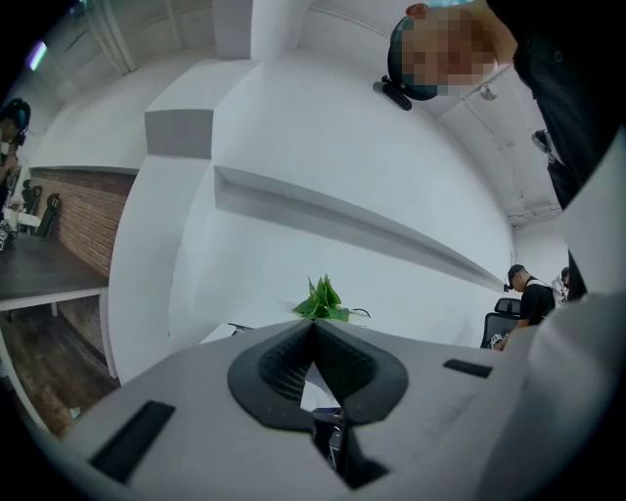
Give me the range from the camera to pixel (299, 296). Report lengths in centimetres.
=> 71.9 cm
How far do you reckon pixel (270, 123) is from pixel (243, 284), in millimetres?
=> 811 mm
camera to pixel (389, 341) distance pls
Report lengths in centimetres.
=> 7.0 cm
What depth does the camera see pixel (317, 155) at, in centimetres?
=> 63.3 cm
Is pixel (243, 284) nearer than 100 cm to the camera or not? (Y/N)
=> Y
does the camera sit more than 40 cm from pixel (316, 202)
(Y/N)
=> Y
